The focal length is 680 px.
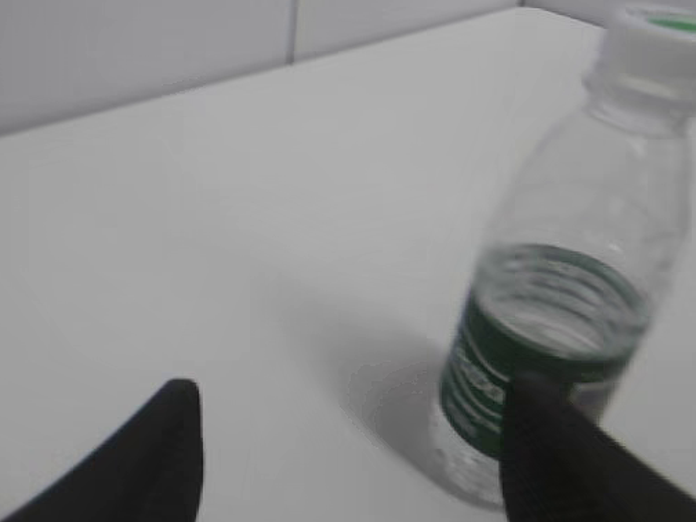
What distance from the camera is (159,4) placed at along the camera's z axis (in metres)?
0.482

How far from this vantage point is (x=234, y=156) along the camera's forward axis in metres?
0.450

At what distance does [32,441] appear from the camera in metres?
0.254

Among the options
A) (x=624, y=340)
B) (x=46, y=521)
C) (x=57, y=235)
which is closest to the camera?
(x=46, y=521)

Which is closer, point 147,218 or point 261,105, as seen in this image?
point 147,218

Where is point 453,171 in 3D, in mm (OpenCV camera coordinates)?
(72, -61, 462)

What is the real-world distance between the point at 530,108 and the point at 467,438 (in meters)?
0.396

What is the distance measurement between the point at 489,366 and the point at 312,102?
362mm

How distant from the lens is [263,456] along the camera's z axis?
0.258 meters

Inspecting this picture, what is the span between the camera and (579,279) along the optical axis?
0.201 meters

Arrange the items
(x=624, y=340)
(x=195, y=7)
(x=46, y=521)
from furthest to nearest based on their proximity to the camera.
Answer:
(x=195, y=7) → (x=624, y=340) → (x=46, y=521)

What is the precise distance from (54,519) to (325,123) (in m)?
0.451

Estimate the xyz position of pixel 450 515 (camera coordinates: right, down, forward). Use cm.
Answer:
(3.6, 8.9, 24.5)

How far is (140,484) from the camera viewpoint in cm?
8.7

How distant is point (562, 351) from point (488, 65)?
49.6 centimetres

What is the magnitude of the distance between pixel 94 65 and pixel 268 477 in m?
0.342

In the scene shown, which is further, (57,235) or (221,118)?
(221,118)

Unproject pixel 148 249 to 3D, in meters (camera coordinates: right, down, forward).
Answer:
(-0.105, -0.006, 0.358)

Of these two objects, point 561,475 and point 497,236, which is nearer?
point 561,475

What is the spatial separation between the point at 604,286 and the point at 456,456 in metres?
0.086

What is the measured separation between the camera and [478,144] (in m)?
0.502

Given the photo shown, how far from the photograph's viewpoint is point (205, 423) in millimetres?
272

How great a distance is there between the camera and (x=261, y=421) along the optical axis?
10.68 inches
